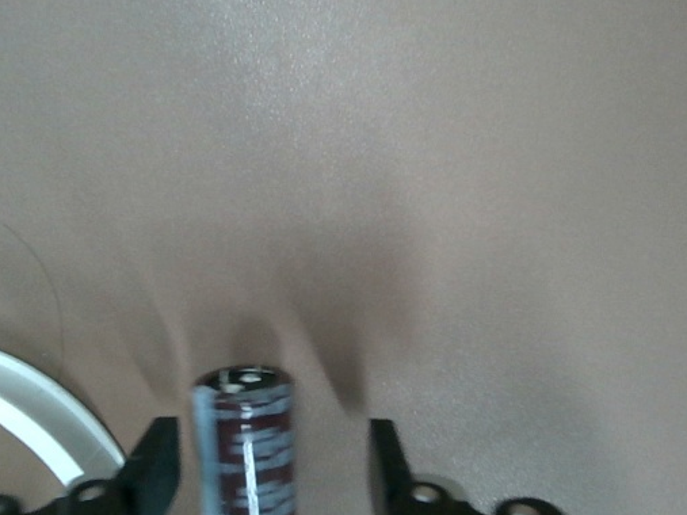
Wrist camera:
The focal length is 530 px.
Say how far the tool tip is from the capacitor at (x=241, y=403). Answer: about 27 millimetres
